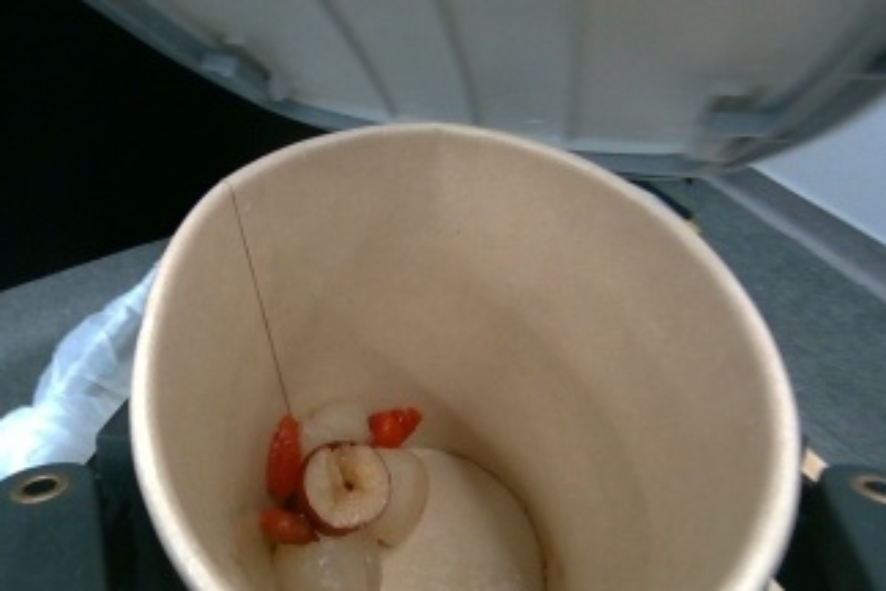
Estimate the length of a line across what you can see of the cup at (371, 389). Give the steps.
True size: about 7.8 cm
Endpoints: (135, 389), (791, 389)
Apparent size = 791 - 135 = 656 px
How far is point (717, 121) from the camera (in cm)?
15.0
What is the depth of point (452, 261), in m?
0.123
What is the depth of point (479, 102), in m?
0.193
